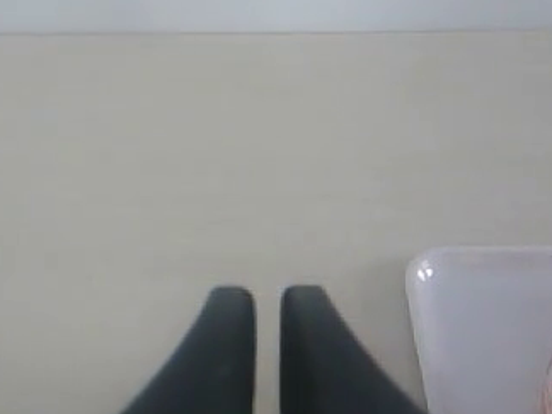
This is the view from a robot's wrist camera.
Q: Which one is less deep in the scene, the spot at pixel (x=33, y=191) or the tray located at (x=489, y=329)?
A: The tray located at (x=489, y=329).
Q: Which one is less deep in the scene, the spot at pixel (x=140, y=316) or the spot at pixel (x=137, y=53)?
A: The spot at pixel (x=140, y=316).
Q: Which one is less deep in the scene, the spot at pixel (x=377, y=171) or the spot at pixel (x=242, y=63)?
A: The spot at pixel (x=377, y=171).
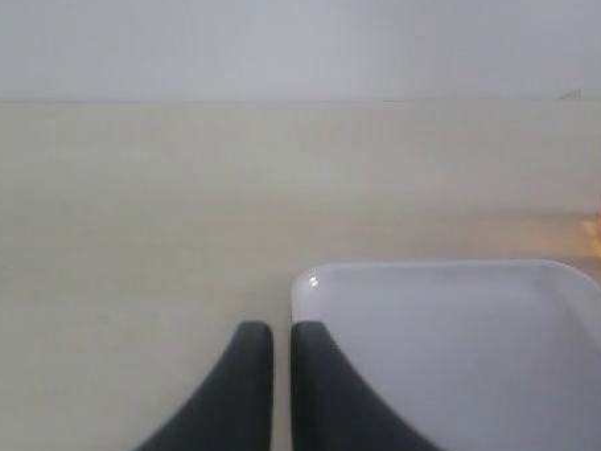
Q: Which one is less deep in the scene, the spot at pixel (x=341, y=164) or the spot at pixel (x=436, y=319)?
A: The spot at pixel (x=436, y=319).
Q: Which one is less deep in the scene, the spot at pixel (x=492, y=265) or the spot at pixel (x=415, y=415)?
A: The spot at pixel (x=415, y=415).
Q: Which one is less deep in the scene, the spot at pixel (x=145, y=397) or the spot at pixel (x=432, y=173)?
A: The spot at pixel (x=145, y=397).
